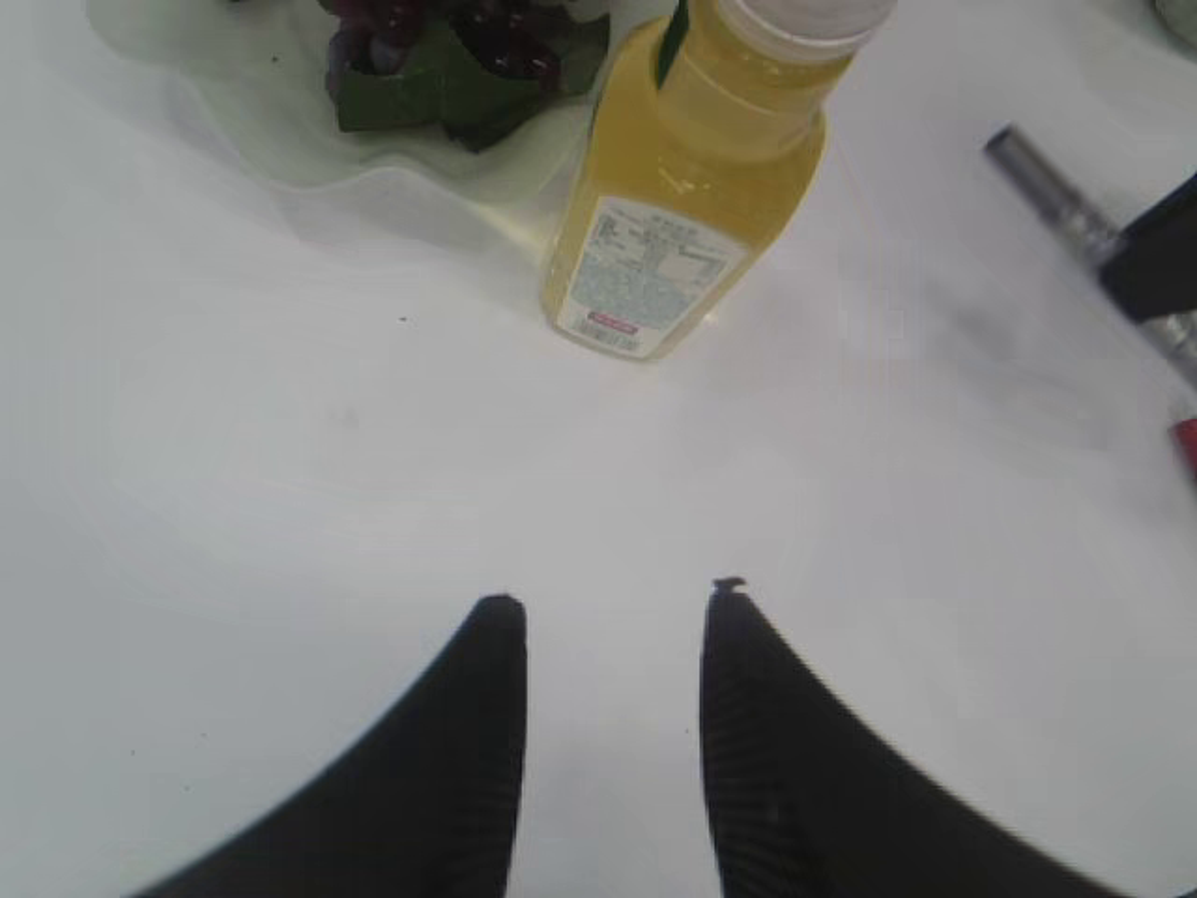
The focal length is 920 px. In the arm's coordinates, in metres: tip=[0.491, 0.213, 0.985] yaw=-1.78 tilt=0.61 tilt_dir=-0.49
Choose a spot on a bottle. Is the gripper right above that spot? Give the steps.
Bottle: pixel (704, 150)
Spot straight below the gripper: (492, 632)
Offset right in the image ~ 0.036 m
Offset up in the image ~ 0.117 m
Image right, in the arm's axes = (cos(yaw), sin(yaw)) = (cos(-1.78), sin(-1.78)) = (-0.208, -0.978)
Image up, in the arm's axes = (-sin(yaw), cos(yaw)) = (0.978, -0.208)
Move = offset right * image right + offset up * image up = 0.036 * (-0.208, -0.978) + 0.117 * (0.978, -0.208) = (0.107, -0.060) m
Target = tip + move = (0.491, 0.213) + (0.107, -0.060) = (0.598, 0.153) m
Length of the move = sqrt(0.107**2 + (-0.060)**2) = 0.123 m
Lined up (within 0.02 m)? 0.123 >= 0.02, so no
